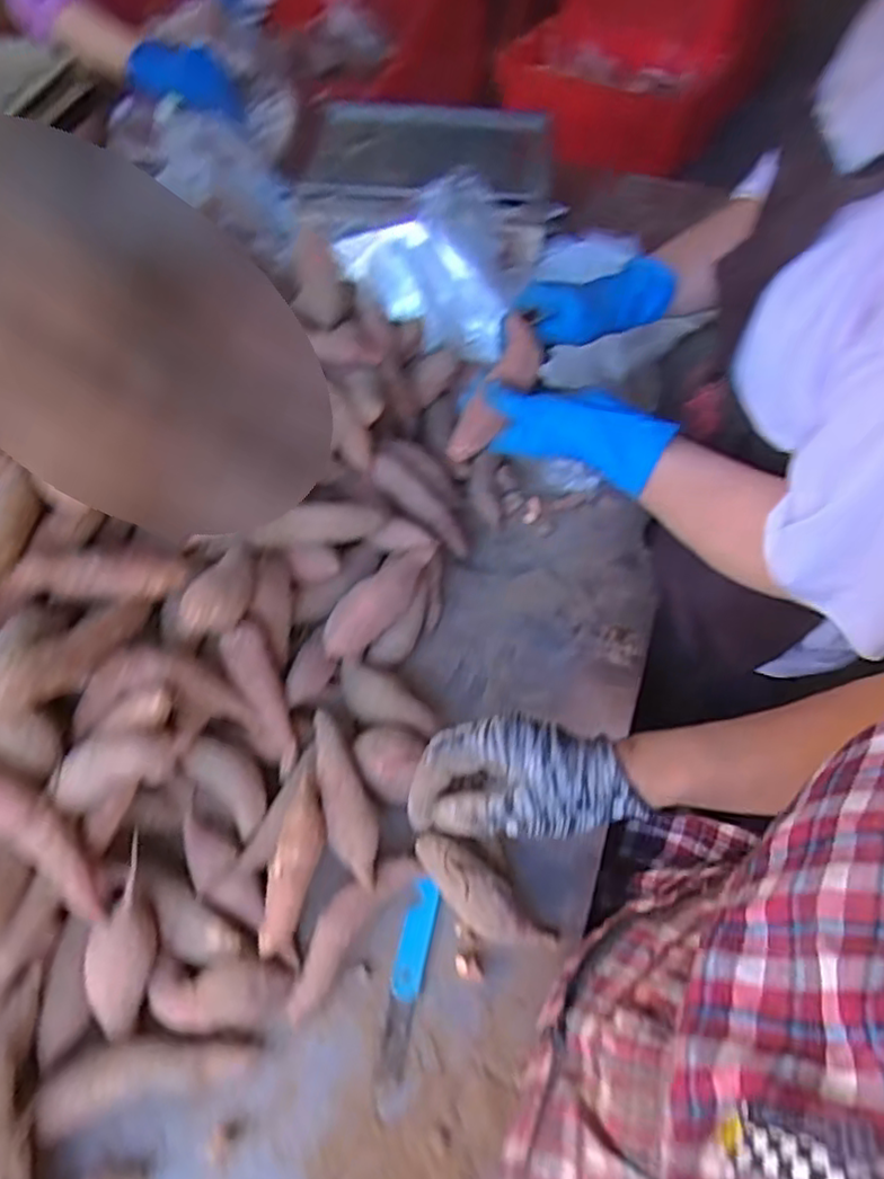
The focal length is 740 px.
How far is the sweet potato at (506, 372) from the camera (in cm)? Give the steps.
Edge pixels: (528, 317), (457, 465)
Physical size: about 13.7 cm
Size in the image = sqrt((528 - 457)^2 + (465 - 317)^2) = 164 px
Distance from the camera = focal length * physical size / size in the image = 740 * 13.7 / 164 = 61.8 cm
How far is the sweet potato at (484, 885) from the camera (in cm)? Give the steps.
Edge pixels: (430, 832), (545, 947)
Physical size: about 11.3 cm
Size in the image = sqrt((545 - 430)^2 + (947 - 832)^2) = 163 px
Distance from the camera = focal length * physical size / size in the image = 740 * 11.3 / 163 = 51.3 cm
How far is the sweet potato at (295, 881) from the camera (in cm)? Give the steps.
Edge pixels: (311, 771), (268, 958)
Physical size: about 13.0 cm
Size in the image = sqrt((311 - 268)^2 + (958 - 771)^2) = 192 px
Distance from the camera = focal length * physical size / size in the image = 740 * 13.0 / 192 = 50.1 cm
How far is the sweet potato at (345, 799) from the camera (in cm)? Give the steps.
Edge pixels: (332, 716), (363, 886)
Physical size: about 12.5 cm
Size in the image = sqrt((363 - 332)^2 + (886 - 716)^2) = 173 px
Distance from the camera = focal length * physical size / size in the image = 740 * 12.5 / 173 = 53.5 cm
